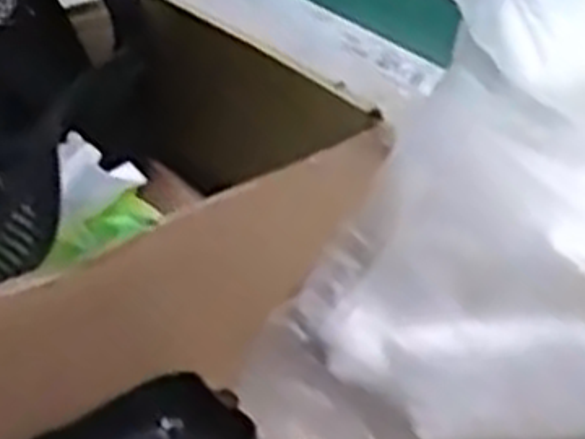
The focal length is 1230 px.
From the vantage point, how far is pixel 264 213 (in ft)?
1.33

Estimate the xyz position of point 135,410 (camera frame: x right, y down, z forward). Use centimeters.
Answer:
(-5.2, 6.3, 40.8)

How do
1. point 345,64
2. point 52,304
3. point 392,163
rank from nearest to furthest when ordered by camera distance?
point 52,304, point 392,163, point 345,64

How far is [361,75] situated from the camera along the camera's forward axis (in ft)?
2.21

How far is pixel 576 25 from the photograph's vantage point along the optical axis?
0.38 meters

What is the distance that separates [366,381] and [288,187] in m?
0.07

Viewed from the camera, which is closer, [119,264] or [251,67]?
[119,264]

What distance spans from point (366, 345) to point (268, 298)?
3.9 centimetres

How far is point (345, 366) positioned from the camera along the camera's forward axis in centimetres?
40.3

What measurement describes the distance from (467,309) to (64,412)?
13.3 cm

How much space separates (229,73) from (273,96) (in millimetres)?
30

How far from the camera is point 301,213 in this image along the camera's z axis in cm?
41.3

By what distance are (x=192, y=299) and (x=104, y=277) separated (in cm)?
3.5

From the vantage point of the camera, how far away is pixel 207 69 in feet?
1.95

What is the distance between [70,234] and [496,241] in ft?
0.45

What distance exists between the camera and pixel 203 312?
0.41 meters

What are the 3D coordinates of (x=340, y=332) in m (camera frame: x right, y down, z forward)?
(0.016, 0.037, 0.406)

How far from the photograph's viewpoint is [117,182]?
40.1 cm

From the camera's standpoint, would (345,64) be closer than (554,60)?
No

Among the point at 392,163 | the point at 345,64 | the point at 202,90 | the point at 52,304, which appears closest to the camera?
the point at 52,304

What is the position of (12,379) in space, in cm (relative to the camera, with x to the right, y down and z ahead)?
(-8.7, 5.0, 37.9)

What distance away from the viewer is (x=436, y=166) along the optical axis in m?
0.40

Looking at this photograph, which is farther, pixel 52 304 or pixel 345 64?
pixel 345 64
